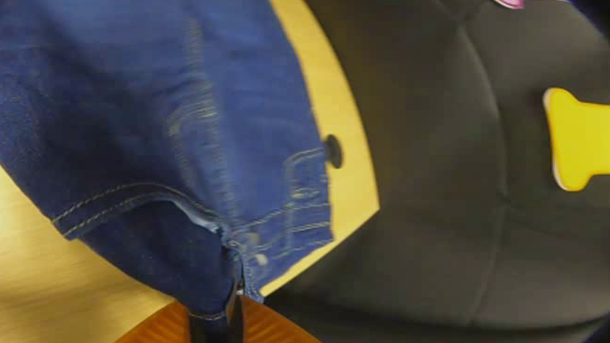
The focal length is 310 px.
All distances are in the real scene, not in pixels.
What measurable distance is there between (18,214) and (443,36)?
0.505 metres

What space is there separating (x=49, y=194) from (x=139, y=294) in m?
0.091

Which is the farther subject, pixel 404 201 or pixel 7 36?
pixel 404 201

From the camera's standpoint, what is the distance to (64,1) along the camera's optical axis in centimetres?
10.1

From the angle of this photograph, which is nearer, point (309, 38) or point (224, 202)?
point (224, 202)

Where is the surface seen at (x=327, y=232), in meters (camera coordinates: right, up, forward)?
(0.026, -0.073, 0.319)

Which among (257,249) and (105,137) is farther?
(257,249)

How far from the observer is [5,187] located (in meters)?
0.091

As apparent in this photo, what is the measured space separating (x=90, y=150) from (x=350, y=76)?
42.1cm

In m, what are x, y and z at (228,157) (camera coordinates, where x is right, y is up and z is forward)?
(-0.051, 0.011, 0.195)

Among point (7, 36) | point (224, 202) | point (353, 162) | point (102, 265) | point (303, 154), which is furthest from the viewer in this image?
point (353, 162)

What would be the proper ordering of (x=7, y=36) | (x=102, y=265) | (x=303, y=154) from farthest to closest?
(x=303, y=154) → (x=102, y=265) → (x=7, y=36)

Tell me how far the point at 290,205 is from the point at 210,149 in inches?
4.14

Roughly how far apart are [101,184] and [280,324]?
0.337 ft

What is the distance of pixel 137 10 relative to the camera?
14.2cm

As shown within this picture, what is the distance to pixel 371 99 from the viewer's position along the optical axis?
0.453 metres

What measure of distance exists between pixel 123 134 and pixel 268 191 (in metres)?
0.127

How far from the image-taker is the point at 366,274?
1.528ft

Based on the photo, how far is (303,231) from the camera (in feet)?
0.912

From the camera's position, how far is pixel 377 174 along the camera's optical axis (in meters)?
0.474

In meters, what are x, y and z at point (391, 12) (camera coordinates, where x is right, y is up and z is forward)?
(0.155, 0.271, 0.390)

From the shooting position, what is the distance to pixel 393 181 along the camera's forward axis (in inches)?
18.10

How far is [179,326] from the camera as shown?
0.277 ft
